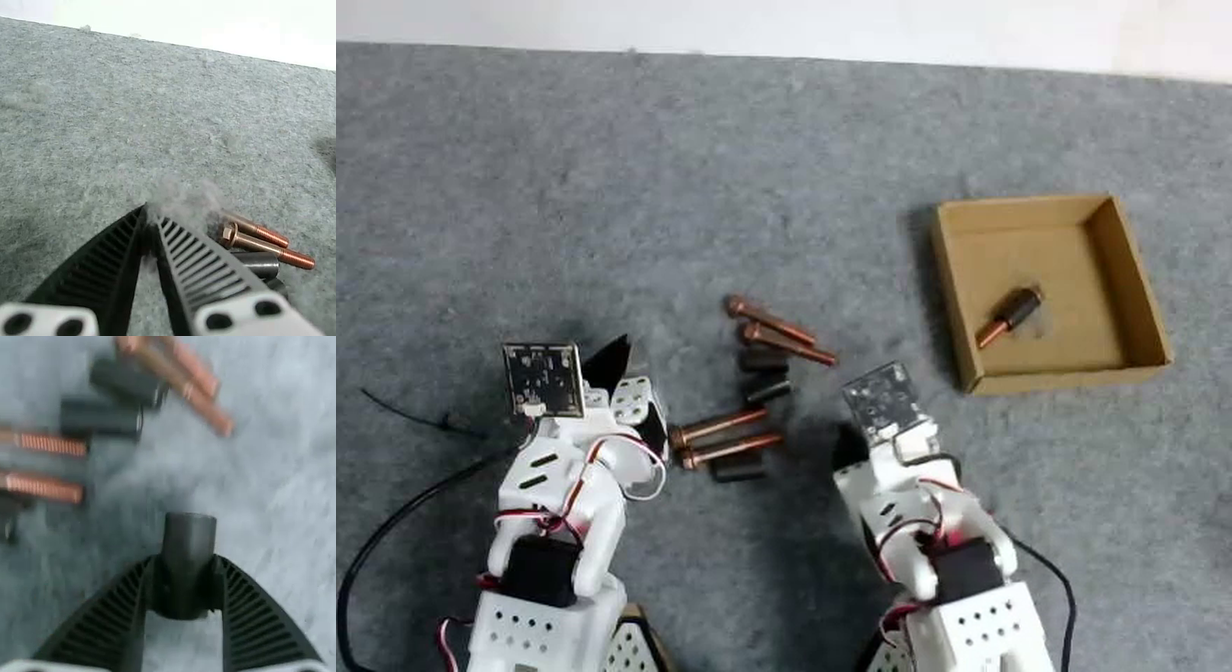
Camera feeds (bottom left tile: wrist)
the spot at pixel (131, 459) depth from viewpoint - 15.8cm.
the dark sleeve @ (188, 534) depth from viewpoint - 11.7cm.
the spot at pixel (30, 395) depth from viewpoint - 16.8cm.
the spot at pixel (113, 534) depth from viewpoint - 14.7cm.
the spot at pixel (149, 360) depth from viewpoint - 16.7cm.
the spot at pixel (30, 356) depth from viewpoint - 17.5cm.
